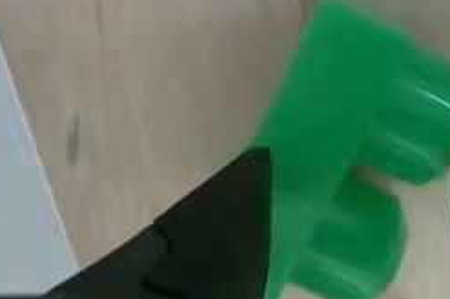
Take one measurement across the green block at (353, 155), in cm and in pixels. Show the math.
Actual span ≈ 5.5 cm
Edges: (293, 282), (410, 39)
Span in pixels = √((410 − 293)² + (282 − 39)²) = 270 px
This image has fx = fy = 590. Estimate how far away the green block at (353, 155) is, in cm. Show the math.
Distance from the camera = focal length × actual span / span in pixels = 590 × 5.5 / 270 = 12.0 cm
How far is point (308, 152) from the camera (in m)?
0.12
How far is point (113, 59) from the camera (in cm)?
14.6
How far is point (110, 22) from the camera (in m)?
0.14
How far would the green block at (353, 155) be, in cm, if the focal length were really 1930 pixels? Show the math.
Distance from the camera = focal length × actual span / span in pixels = 1930 × 5.5 / 270 = 39.3 cm
